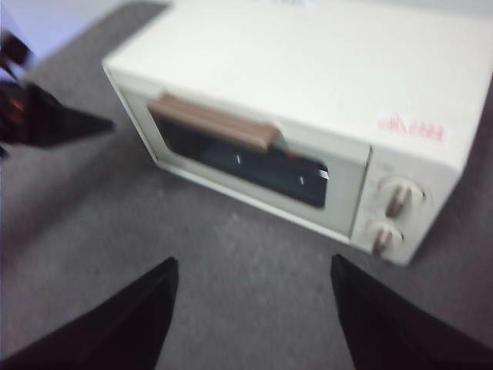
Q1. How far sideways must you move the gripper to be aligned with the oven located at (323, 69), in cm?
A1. right by 6.5

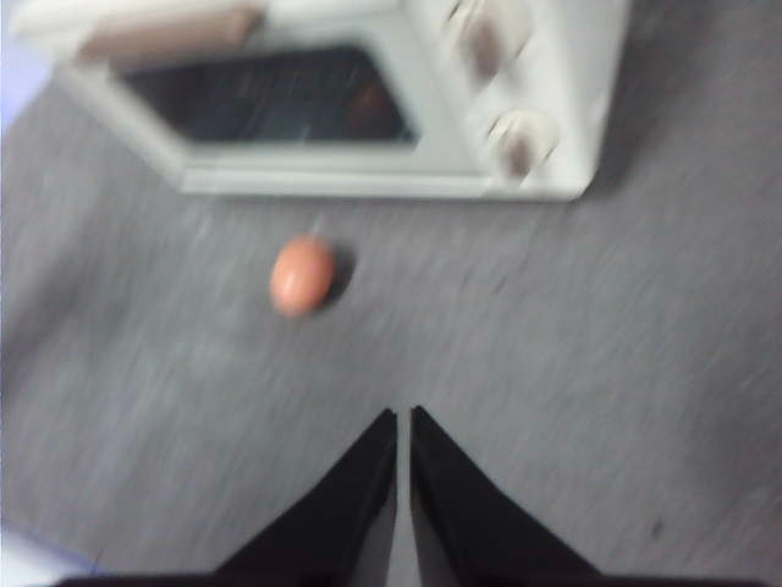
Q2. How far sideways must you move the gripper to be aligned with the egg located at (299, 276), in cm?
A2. left by 7.1

